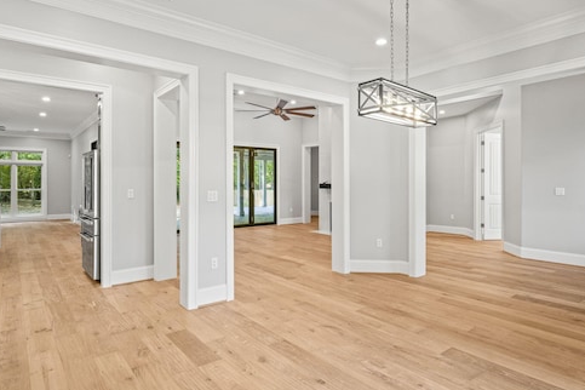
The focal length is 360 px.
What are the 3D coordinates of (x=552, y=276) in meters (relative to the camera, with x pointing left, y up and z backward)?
(-3.49, -1.09, -4.88)

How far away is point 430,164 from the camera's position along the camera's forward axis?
9.25m

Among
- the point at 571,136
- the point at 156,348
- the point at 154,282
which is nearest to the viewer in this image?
the point at 156,348

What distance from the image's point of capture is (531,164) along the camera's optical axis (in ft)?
19.8

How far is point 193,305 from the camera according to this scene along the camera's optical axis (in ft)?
12.1

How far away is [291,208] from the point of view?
1112 centimetres

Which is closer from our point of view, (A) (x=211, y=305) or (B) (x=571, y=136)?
(A) (x=211, y=305)

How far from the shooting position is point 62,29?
294 centimetres

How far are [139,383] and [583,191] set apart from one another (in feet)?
21.0

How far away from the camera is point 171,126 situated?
15.7ft

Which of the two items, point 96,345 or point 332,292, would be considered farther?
point 332,292

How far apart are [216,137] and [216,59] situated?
0.81 m

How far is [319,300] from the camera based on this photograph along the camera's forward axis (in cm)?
391

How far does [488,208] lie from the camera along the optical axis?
7921mm

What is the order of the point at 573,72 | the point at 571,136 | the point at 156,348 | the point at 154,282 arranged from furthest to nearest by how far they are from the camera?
the point at 571,136, the point at 154,282, the point at 573,72, the point at 156,348

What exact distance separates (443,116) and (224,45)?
259 inches

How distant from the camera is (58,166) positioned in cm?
1243

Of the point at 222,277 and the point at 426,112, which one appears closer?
the point at 426,112

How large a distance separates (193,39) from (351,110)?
2.40 meters

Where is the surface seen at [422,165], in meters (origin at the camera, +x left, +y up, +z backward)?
(-1.75, 0.40, -4.92)

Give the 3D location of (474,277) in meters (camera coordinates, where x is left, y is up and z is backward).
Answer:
(-2.40, -1.09, -4.81)

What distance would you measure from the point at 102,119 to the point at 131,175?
2.48 feet

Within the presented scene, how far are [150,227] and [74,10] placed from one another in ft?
8.85
